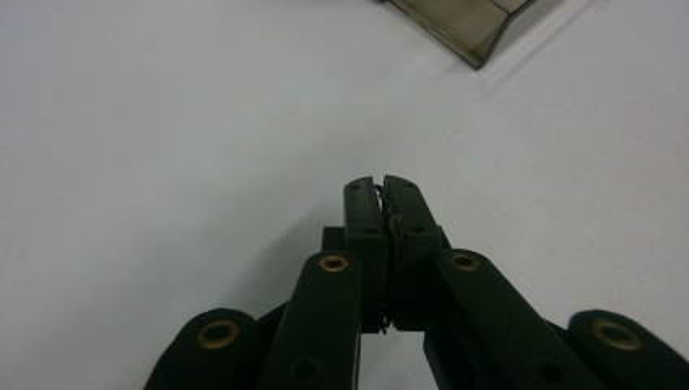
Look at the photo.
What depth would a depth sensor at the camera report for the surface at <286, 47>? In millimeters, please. 178mm
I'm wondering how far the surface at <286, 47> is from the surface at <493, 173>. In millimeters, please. 117mm
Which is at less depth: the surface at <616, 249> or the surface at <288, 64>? the surface at <616, 249>
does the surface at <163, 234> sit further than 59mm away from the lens yes
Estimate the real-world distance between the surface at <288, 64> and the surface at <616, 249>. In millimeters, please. 165mm
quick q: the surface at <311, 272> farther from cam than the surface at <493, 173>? no
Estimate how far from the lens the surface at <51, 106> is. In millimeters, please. 159mm
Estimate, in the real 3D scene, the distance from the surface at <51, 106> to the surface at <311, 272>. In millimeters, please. 164mm
